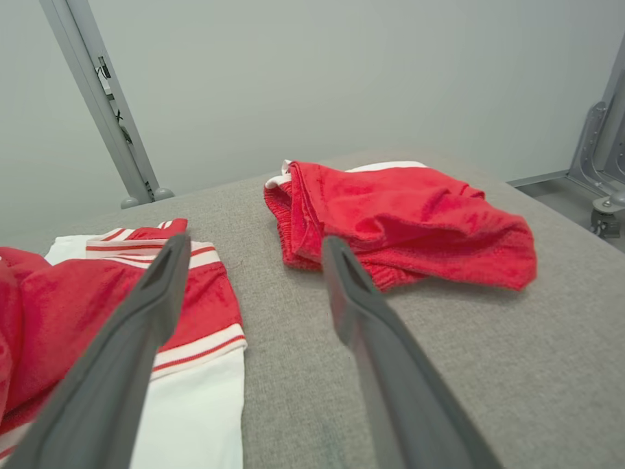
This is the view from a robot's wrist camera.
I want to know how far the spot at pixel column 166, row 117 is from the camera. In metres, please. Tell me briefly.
The spot at pixel column 166, row 117 sits about 0.574 m away.

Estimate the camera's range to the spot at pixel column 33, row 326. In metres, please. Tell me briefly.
It's about 0.162 m away.

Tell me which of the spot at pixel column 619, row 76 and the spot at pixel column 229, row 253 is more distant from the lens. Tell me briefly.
Farther: the spot at pixel column 619, row 76

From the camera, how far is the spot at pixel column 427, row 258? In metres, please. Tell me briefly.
The depth is 0.217 m.

